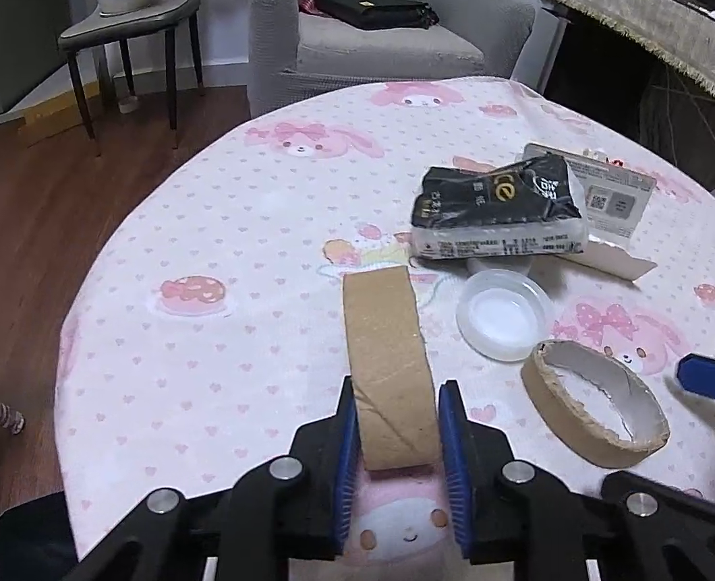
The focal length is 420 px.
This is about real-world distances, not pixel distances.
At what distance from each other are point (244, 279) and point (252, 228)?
0.101ft

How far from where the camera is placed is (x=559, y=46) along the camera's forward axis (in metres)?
1.130

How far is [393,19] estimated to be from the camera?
94.8cm

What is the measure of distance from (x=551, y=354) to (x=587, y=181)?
102 millimetres

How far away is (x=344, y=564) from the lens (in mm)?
103

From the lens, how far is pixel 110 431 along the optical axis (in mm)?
120

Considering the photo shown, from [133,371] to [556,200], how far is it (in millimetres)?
175

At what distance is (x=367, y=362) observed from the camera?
0.107 meters

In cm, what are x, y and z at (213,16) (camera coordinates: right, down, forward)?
(-56.3, -100.6, 122.7)

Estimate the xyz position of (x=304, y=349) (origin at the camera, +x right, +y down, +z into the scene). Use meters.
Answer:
(-0.020, 0.021, 0.150)

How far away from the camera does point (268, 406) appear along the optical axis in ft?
0.441

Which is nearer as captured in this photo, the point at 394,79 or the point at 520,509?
the point at 520,509

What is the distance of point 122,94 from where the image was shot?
1357 millimetres

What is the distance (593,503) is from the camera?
6.4 centimetres

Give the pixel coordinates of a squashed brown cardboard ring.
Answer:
[387,371]

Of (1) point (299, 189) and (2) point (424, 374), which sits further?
(1) point (299, 189)

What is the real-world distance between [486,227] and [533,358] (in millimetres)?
54

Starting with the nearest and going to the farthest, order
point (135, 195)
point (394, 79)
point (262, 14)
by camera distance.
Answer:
point (262, 14), point (394, 79), point (135, 195)

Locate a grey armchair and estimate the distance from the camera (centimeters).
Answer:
(376, 21), 92.8 centimeters
